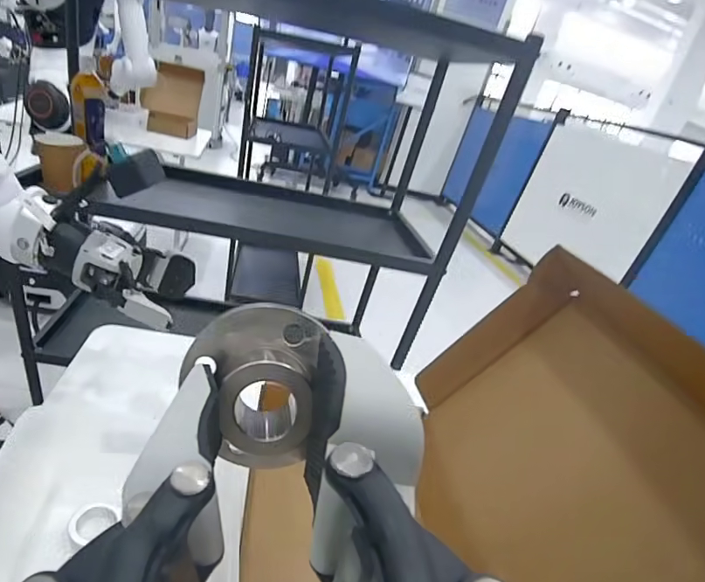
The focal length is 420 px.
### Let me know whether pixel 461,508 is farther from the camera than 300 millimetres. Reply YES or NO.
YES.

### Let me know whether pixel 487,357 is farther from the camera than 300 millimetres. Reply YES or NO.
YES.

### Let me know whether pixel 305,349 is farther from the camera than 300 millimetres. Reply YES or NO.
NO.

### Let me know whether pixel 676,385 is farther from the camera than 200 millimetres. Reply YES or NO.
YES.

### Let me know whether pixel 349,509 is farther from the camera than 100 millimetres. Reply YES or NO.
NO.

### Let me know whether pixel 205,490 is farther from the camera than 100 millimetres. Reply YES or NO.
NO.

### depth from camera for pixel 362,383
103 millimetres.

